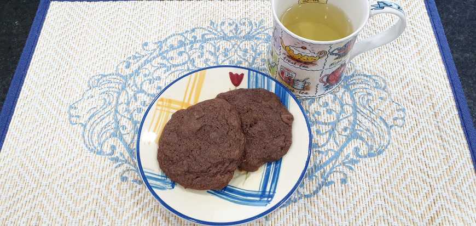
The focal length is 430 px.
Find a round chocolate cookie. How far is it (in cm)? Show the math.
Position in the image: (202, 145)
Edges: (176, 182), (229, 104)
Size in the image = sqrt((229 - 176)^2 + (182 - 104)^2) = 94 px
Physical size ≈ 8.2 cm
Depth = focal length * physical size / size in the image = 430 * 8.2 / 94 = 37.5 cm
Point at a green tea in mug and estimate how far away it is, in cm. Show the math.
Position in the image: (317, 21)
Edges: (281, 16), (351, 26)
Size in the image = sqrt((351 - 281)^2 + (26 - 16)^2) = 71 px
Physical size ≈ 6.9 cm
Depth = focal length * physical size / size in the image = 430 * 6.9 / 71 = 41.8 cm
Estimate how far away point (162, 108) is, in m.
0.41
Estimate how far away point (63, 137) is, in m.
0.44
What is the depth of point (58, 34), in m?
0.51
